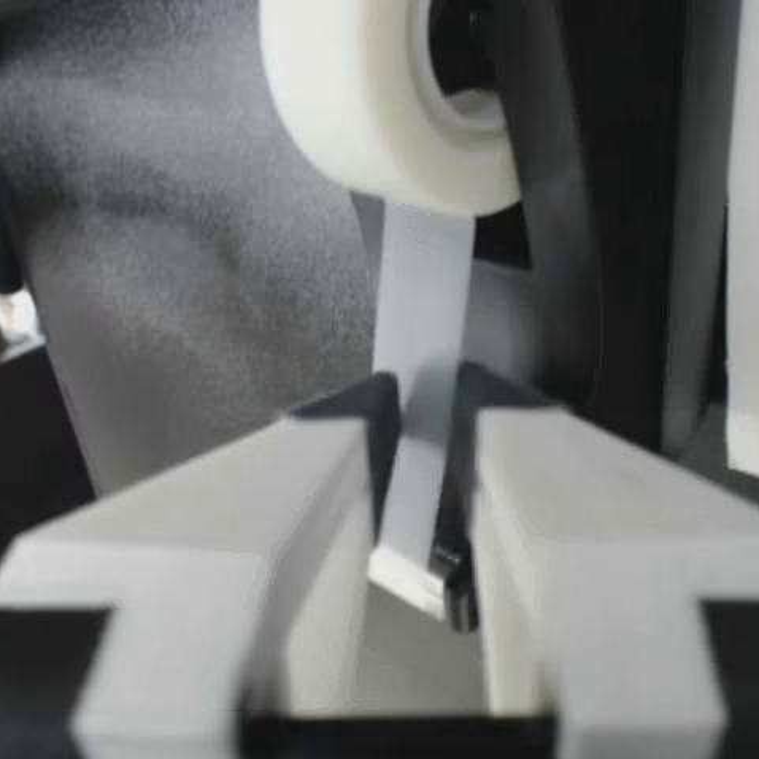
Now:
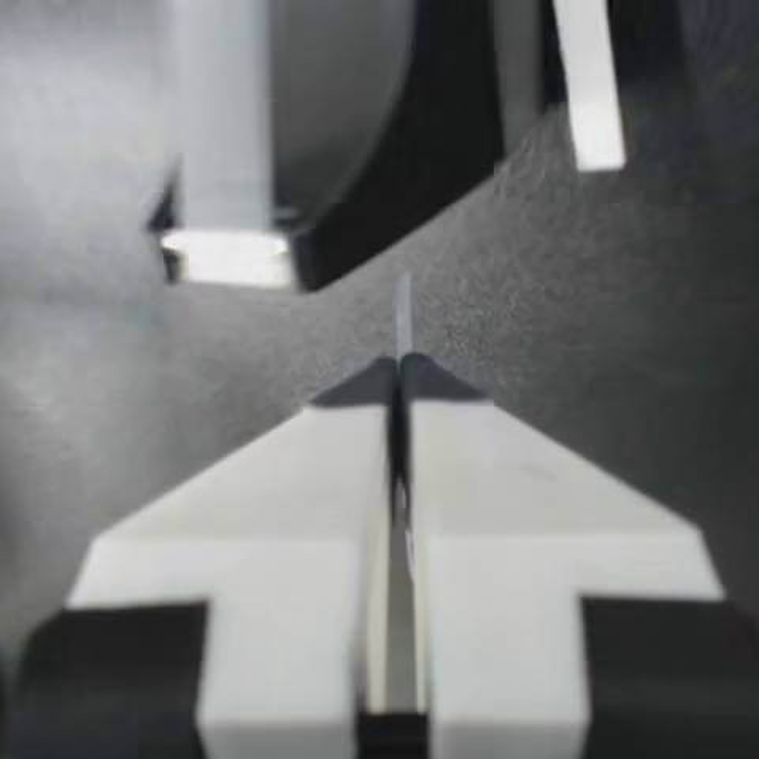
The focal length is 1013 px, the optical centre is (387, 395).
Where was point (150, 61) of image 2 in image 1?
[329, 233]
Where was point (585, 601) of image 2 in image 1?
on the gripper
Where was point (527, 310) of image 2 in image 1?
hidden
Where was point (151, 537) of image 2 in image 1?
on the gripper
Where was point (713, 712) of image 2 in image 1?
on the gripper
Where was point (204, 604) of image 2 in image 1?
on the gripper
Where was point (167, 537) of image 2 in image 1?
on the gripper
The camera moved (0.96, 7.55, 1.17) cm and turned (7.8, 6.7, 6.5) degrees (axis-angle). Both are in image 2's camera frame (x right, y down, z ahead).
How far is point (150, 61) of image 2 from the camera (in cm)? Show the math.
In image 1: (329, 233)
Lens distortion: small
Corrected for the turn = (329, 233) rotated by (-7.8, -6.7, -6.5) degrees = (200, 385)
Parallax in y = 385 - 61 = 324 px
Pixels from centre = 385 - 395 = -10 px
Depth = (focal length * move down - pixels from centre * move ahead) / parallax = (1013 * 7.55 - (-10) * 1.17) / 324 = (7648.15 - (-11.7)) / 324 = 7659.85 / 324 = 23.6 cm
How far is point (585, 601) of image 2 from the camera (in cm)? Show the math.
In image 1: it moves with the camera, so can't triangulate
Depth by eye ~ 6.1 cm
